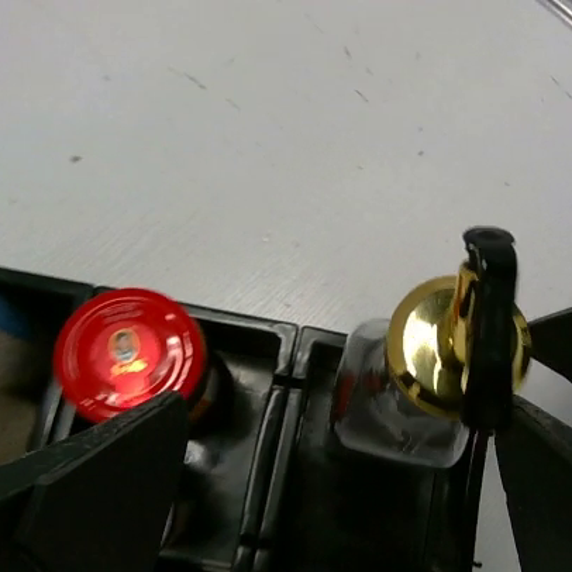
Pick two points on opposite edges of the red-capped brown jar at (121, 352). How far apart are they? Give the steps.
Physical size ≈ 6.8 cm
Opposite edges: (53, 368), (203, 333)
Apparent size = √((203 − 53)² + (368 − 333)²) = 154 px
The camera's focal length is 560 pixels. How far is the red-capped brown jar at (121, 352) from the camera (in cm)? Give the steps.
Depth = focal length × physical size / apparent size = 560 × 6.8 / 154 = 24.7 cm
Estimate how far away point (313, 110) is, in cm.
44.5
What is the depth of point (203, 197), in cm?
42.0
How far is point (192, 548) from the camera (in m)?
0.362
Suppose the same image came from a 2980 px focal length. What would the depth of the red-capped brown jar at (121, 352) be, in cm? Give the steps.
Depth = focal length × physical size / apparent size = 2980 × 6.8 / 154 = 131.6 cm
